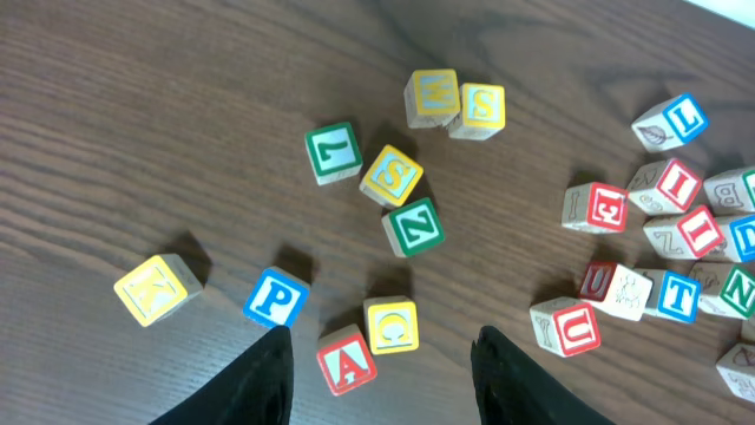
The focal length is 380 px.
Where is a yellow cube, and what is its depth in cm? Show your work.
Location: (394, 172)
Opposite edges: (371, 165), (410, 191)
Size in pixels = √((410 − 371)² + (191 − 165)²) = 47 px
True size ≈ 3.0 cm
Depth = focal length × true size ÷ size in pixels = 380 × 3.0 ÷ 47 = 24.3 cm
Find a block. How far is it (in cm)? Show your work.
Location: (161, 285)
Opposite edges: (141, 265), (174, 310)
Size in pixels = √((174 − 141)² + (310 − 265)²) = 56 px
True size ≈ 3.2 cm
Depth = focal length × true size ÷ size in pixels = 380 × 3.2 ÷ 56 = 21.7 cm
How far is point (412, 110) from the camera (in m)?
0.26
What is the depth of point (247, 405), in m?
0.07
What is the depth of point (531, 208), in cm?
28.9
